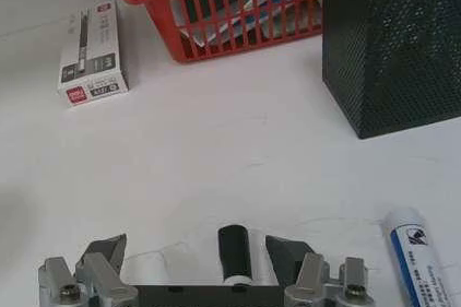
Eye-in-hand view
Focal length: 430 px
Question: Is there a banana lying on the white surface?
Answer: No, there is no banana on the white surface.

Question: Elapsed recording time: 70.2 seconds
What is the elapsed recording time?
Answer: The elapsed recording time is 70.2 seconds.

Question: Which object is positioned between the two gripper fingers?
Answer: A black cylindrical object with a white end is between the two gripper fingers.

Question: Looking at the object at (233, 251), how wide is it, in millimeters?
Answer: 16 millimeters

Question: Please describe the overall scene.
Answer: A two-fingered gripper reaches over a white surface on which several items are placed. A red plastic basket, a white box with dark and red markings, and a black mesh container stand toward the back. A blue and white tube lies on the right, and a black cylindrical object lies near the gripper.

